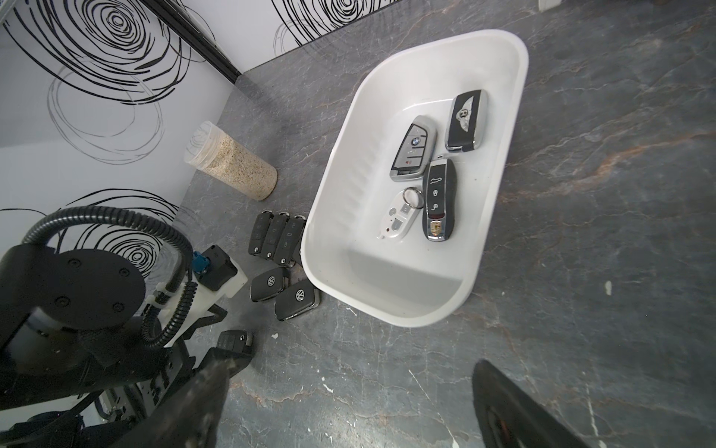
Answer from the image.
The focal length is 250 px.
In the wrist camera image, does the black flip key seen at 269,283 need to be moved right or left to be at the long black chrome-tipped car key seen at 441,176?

Right

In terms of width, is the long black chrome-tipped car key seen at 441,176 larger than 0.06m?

No

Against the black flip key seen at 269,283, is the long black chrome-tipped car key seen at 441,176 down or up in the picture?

Up

